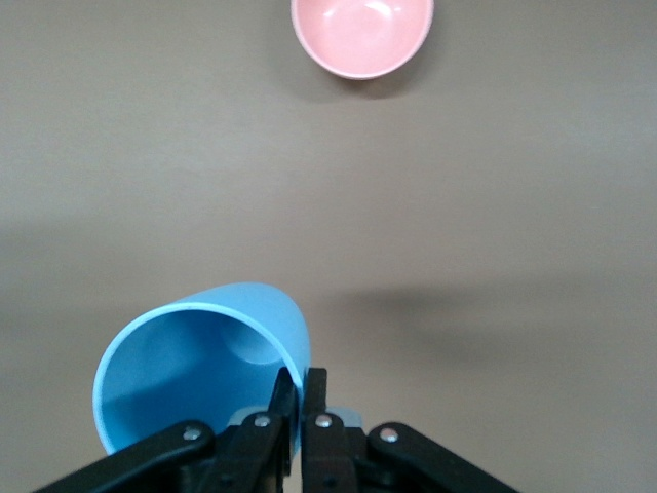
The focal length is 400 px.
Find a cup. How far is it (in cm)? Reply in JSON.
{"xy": [195, 370], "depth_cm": 20.5}
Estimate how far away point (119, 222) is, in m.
0.472
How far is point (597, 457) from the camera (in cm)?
48.9
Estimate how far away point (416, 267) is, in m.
0.468
